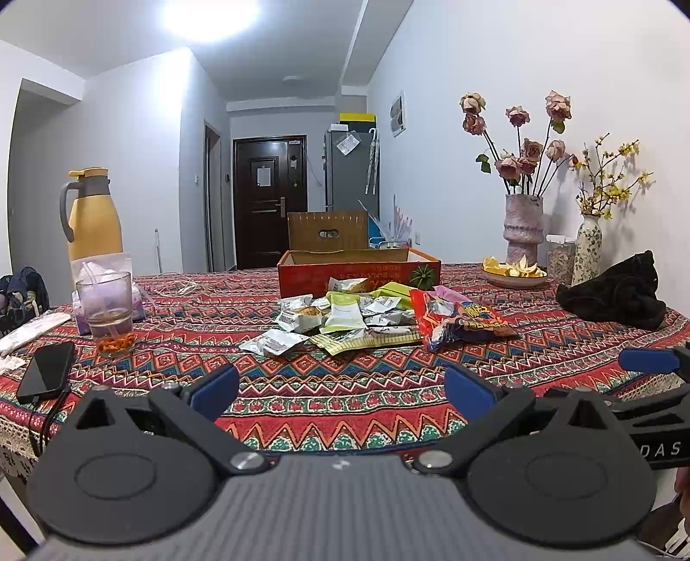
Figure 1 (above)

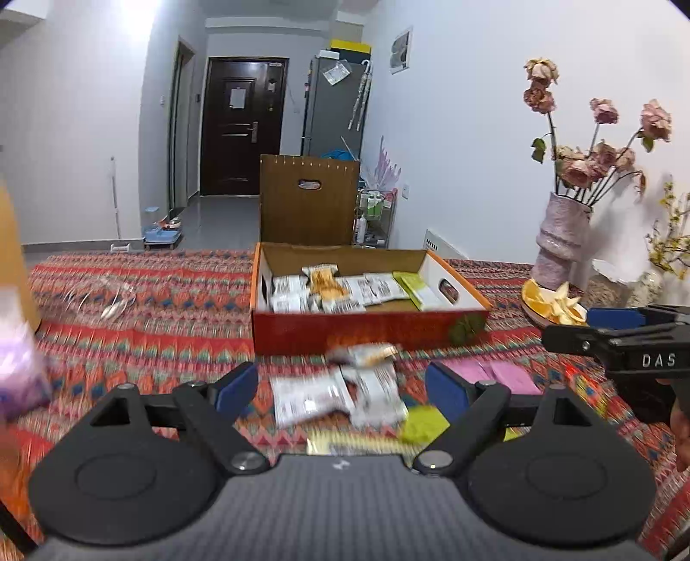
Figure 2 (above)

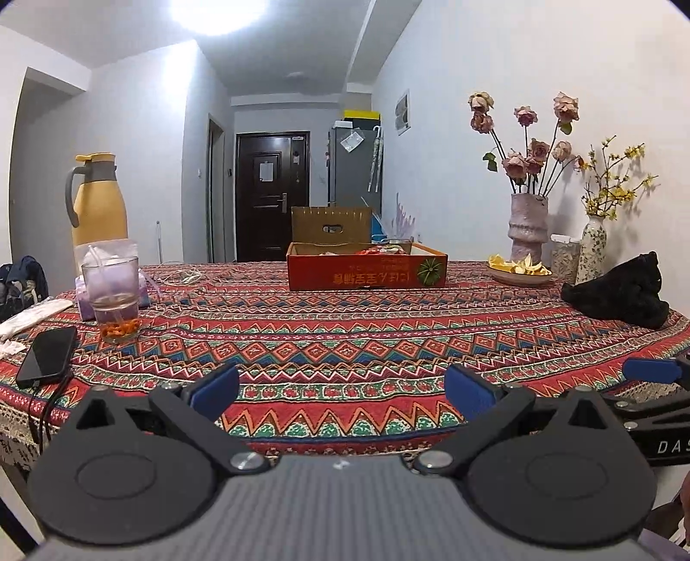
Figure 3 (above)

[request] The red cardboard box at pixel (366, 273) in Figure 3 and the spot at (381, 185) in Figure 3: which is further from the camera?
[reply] the spot at (381, 185) in Figure 3
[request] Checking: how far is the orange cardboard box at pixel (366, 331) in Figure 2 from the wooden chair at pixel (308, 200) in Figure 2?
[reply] 0.92 meters or so.
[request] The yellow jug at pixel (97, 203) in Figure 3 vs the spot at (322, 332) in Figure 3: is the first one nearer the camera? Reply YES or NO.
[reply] NO
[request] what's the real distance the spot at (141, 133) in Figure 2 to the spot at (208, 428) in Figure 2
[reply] approx 2.88 meters
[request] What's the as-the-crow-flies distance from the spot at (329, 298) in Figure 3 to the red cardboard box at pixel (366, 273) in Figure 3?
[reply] Close to 0.10 meters.
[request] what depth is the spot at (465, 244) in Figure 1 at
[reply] 1.53 meters or so.
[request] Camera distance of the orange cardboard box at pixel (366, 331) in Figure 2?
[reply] That's 0.39 meters.
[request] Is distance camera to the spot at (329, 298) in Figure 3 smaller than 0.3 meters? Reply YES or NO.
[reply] NO
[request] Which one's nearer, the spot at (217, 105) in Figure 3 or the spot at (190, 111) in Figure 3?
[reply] The spot at (190, 111) in Figure 3.
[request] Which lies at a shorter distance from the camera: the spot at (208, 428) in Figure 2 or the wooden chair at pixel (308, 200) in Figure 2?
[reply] The spot at (208, 428) in Figure 2, I think.
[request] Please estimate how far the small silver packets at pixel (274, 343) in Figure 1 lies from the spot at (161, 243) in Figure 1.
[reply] The distance is about 2.87 meters.
